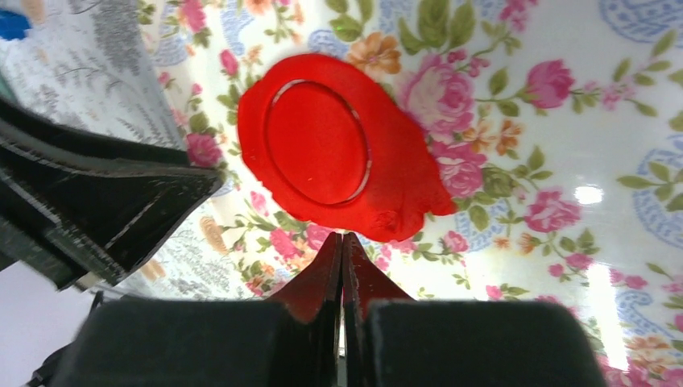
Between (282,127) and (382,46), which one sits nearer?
(382,46)

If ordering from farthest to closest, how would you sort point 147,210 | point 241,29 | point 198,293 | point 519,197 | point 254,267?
point 198,293
point 254,267
point 147,210
point 241,29
point 519,197

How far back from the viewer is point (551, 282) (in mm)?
151

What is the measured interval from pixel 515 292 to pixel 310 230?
12.0 centimetres

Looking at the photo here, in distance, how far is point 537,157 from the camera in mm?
129

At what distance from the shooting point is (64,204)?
0.547 ft

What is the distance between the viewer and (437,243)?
0.568 feet

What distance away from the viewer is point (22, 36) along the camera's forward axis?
301mm

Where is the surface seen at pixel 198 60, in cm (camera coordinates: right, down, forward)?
(-8.5, -8.0, 20.1)

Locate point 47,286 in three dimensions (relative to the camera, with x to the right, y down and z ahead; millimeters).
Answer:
(-560, 167, 647)

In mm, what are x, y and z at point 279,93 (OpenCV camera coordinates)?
(-34, -54, 179)

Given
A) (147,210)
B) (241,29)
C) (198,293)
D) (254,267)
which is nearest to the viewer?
(241,29)

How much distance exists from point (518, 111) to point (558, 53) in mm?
22

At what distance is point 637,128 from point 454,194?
0.067 metres

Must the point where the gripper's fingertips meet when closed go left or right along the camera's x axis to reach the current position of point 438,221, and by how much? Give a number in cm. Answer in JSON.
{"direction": "right", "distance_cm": 4.5}

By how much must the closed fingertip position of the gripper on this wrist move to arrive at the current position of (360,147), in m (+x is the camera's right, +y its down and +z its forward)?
(0.008, -0.042, 0.016)

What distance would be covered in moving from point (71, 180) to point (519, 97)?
0.660ft

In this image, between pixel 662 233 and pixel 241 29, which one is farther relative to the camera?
pixel 241 29

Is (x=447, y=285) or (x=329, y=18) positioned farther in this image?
(x=447, y=285)

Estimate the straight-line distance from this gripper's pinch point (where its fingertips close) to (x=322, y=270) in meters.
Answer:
0.050

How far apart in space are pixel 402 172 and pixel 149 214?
14.8 centimetres

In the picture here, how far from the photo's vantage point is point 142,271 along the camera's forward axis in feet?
1.478

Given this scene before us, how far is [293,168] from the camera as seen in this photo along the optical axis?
0.195 meters

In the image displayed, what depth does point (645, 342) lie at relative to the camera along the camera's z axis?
0.143m

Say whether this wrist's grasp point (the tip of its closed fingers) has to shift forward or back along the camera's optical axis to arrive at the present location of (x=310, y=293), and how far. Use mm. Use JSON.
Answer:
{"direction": "back", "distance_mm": 67}

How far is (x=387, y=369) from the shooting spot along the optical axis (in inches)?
1.22

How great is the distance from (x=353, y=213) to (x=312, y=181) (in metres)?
0.029
